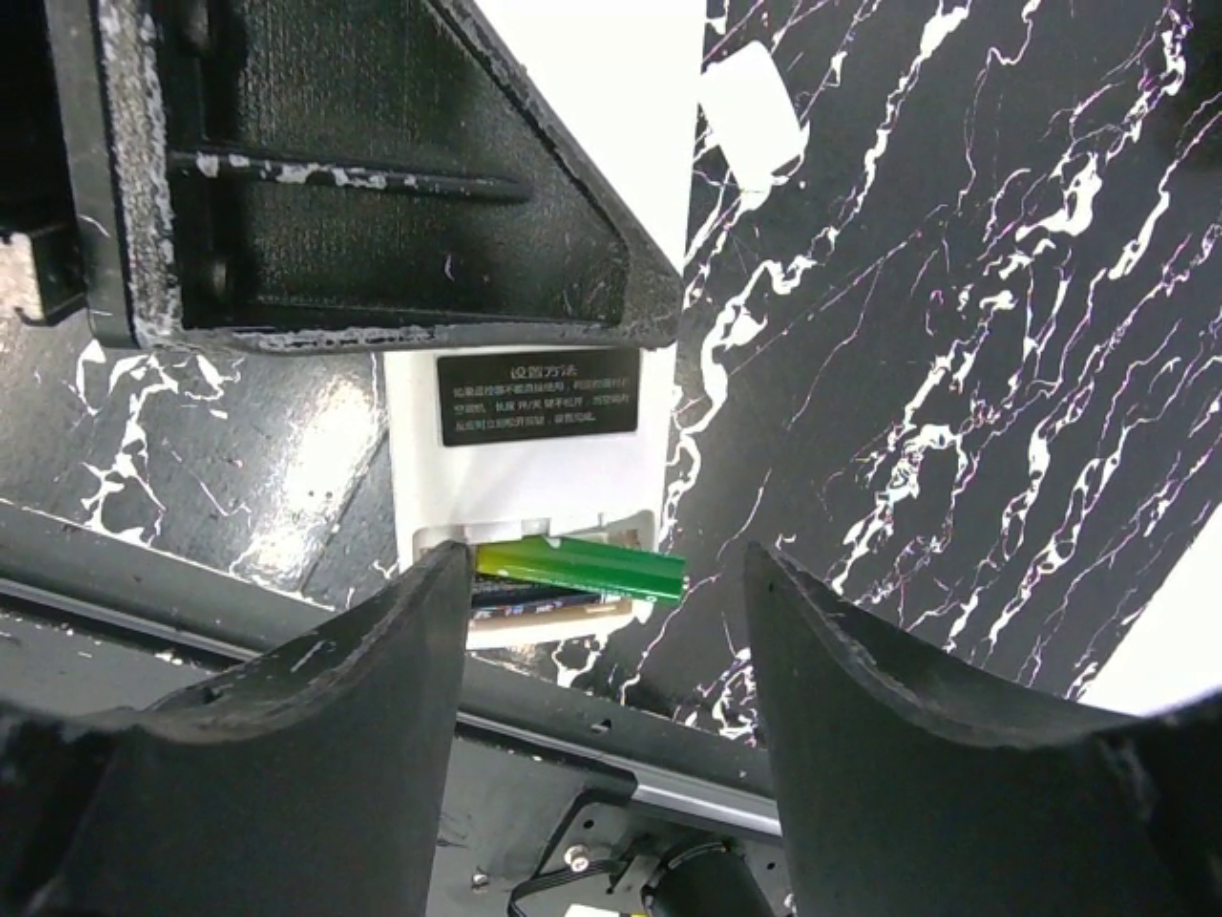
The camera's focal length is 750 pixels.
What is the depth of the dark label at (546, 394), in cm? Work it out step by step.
Real size ~ 3.7 cm
Edge pixels: (439, 402), (637, 389)
Size in pixels = sqrt((637 - 439)**2 + (402 - 389)**2) = 198 px
Depth = focal length * real size / size in pixels = 750 * 3.7 / 198 = 14.0 cm
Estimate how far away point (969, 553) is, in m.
0.448
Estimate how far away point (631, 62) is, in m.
0.118
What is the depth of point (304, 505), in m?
0.313
